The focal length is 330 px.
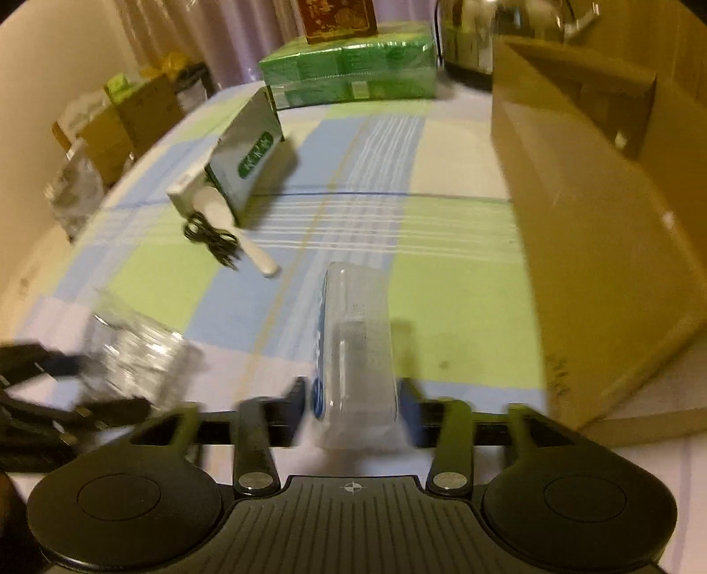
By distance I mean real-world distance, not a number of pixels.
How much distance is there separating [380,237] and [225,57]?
1615mm

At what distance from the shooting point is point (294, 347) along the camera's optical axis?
0.209 metres

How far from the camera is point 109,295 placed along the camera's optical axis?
279mm

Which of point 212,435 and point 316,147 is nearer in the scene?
point 212,435

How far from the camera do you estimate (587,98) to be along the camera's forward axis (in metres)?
0.250

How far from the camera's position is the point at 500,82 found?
0.792 ft

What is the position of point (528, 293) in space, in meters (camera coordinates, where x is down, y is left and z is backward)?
(0.003, -0.120, -0.206)

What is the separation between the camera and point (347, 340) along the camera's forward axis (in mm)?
138

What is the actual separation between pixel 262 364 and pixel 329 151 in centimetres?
26.2

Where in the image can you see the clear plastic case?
(356,340)

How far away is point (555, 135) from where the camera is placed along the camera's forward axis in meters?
0.134

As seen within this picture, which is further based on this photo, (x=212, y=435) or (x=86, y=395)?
(x=86, y=395)

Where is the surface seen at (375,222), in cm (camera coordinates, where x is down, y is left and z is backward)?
(-5.4, -1.8, -27.2)

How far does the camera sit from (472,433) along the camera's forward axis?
0.252 ft

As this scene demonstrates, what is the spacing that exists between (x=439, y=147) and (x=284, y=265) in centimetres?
21.6

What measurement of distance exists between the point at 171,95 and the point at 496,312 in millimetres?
1512

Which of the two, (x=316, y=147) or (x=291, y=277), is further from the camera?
(x=316, y=147)

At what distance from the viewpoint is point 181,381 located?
204mm
